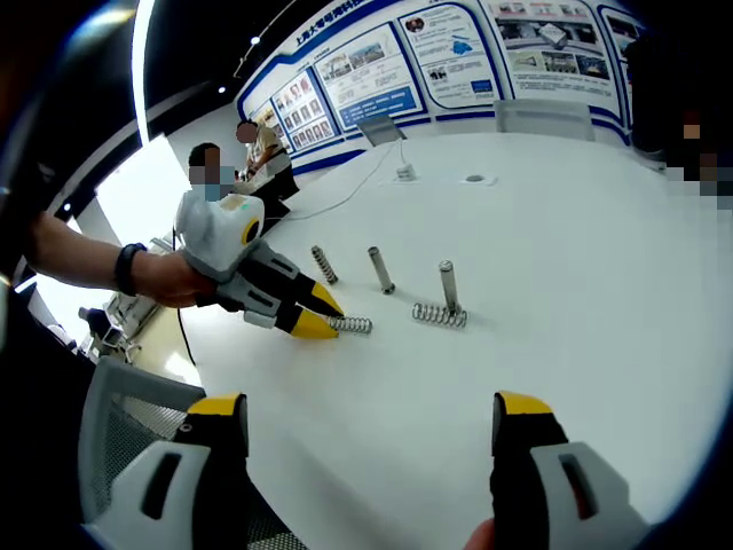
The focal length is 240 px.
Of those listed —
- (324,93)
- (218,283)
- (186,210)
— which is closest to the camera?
(186,210)

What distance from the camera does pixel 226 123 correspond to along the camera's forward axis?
3248 mm

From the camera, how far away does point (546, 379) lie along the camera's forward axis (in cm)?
13.8

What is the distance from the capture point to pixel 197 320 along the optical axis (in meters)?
0.399

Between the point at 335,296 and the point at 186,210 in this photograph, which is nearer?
the point at 186,210

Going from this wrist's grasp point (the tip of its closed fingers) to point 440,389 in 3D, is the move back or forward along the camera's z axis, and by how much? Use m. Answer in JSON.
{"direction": "forward", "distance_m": 0.045}

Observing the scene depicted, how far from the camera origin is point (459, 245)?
29.2cm

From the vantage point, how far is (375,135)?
175.3cm

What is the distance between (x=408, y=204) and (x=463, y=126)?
6.410ft

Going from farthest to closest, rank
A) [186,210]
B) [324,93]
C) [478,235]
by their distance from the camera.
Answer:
[324,93] → [478,235] → [186,210]

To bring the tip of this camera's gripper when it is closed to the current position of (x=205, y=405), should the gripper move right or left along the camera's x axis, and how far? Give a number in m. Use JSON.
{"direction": "left", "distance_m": 0.082}

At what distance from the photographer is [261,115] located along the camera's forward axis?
120.29 inches

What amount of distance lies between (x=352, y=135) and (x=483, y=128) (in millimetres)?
1578

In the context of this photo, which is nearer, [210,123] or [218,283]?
[218,283]

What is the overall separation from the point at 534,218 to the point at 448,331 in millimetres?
228

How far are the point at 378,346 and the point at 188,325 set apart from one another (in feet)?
1.414

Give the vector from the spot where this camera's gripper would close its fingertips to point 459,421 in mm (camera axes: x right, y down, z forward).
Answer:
(60, 37, 20)

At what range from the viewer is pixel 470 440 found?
5.15 inches

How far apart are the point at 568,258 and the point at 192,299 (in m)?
0.414

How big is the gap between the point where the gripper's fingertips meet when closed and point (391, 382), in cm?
6.8

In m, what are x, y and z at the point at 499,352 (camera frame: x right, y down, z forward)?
(0.106, 0.056, 0.173)

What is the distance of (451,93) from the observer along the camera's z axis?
1523mm

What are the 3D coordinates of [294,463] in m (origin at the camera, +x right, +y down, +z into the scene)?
(-0.064, 0.149, 0.152)

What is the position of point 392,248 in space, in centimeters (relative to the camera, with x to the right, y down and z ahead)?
(3.0, -5.1, 34.0)

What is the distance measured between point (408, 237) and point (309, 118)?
3283mm

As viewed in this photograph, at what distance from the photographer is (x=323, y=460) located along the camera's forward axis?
15.1 centimetres

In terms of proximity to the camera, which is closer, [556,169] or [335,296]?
[335,296]
